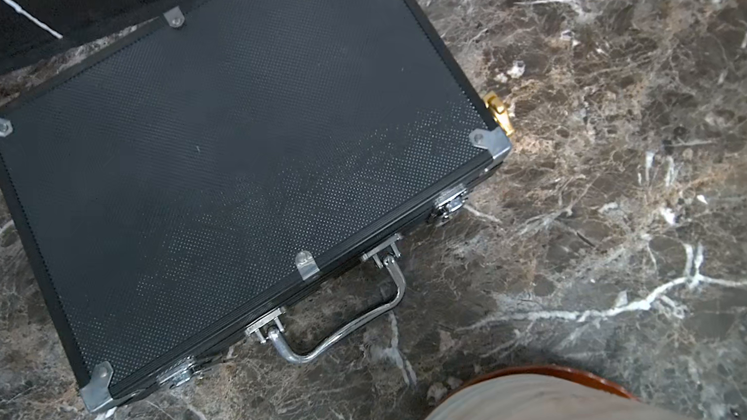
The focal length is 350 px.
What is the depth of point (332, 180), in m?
0.218
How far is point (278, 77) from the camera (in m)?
0.229
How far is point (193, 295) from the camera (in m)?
0.209
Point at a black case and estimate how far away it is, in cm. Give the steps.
Location: (226, 172)
Opposite edges: (44, 298), (452, 56)
Size in pixels = √((452 - 44)² + (298 - 56)²) = 474 px
Physical size ≈ 29.6 cm
Distance from the camera = focal length · physical size / size in pixels = 350 · 29.6 / 474 = 21.9 cm
